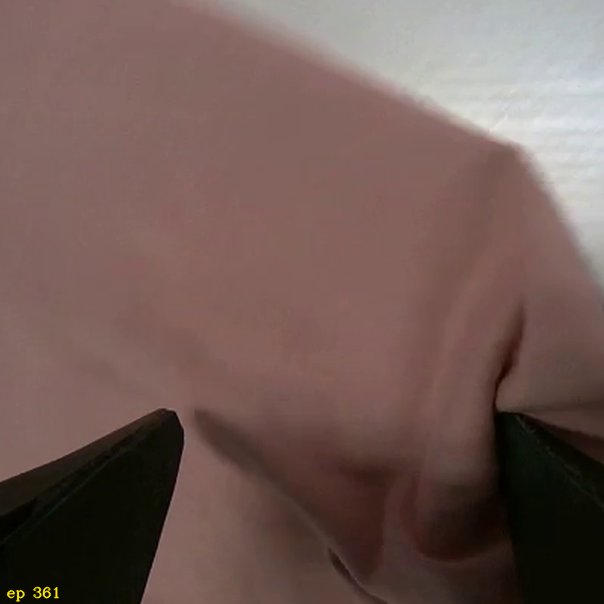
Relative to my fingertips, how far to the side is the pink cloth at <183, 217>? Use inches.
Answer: left: 1.8
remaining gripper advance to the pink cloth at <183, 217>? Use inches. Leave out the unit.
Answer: 2.2
